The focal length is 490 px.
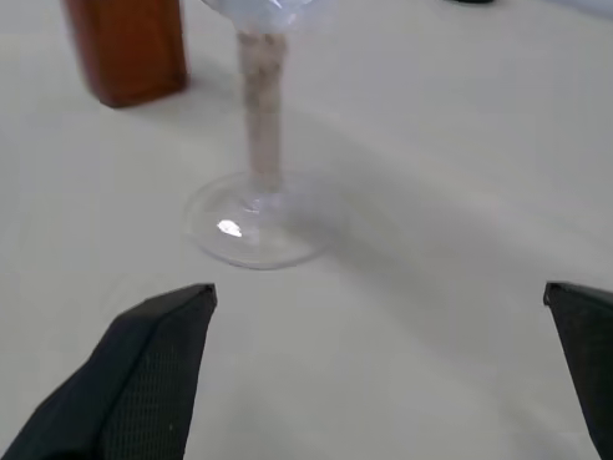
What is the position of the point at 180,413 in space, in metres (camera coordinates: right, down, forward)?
(-0.020, 0.030, 0.079)

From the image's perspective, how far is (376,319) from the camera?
0.174m

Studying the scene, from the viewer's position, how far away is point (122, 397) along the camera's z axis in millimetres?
61

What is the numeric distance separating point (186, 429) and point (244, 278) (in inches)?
4.28

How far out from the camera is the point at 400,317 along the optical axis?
17.5cm

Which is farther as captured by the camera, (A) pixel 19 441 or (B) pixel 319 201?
(B) pixel 319 201

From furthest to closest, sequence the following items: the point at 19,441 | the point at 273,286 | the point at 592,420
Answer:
1. the point at 273,286
2. the point at 592,420
3. the point at 19,441

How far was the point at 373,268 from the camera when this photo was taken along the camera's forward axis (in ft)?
0.647

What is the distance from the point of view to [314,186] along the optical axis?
241mm

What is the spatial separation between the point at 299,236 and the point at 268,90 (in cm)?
6.4

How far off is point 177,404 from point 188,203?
0.513 feet

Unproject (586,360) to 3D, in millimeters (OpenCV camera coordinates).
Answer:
(50, 23, 83)

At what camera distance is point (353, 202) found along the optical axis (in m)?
0.232

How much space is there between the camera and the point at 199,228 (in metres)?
0.212

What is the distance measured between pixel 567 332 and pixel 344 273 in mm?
109

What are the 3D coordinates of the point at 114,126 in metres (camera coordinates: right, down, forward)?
(-0.108, -0.058, 0.283)

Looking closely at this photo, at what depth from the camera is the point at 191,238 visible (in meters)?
0.207

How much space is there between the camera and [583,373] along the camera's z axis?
0.084 m

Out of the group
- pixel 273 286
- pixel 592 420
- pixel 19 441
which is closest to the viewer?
pixel 19 441

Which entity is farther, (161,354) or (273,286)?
(273,286)

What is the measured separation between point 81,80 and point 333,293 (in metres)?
0.245
